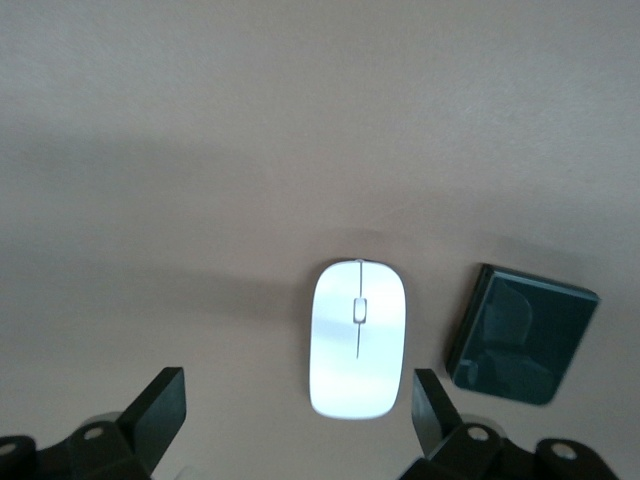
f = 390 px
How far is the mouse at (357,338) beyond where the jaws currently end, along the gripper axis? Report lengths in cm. about 6.0 cm
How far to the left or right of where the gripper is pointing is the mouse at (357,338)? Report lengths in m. 0.030 m right
